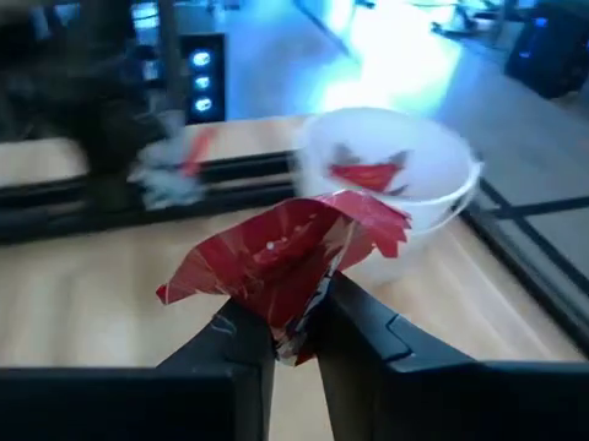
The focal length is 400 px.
Between point (374, 22) and the red candy at (288, 260), the one closer to the camera is the red candy at (288, 260).
Of point (385, 36) and point (503, 173), nearest the camera position is point (503, 173).
Looking through the camera, point (576, 90) is about 116in away.
For point (330, 288) versus point (212, 335), closer to the camera is point (212, 335).
The segment joining the red candy at (288, 260) and point (576, 90) has a length of 142in.
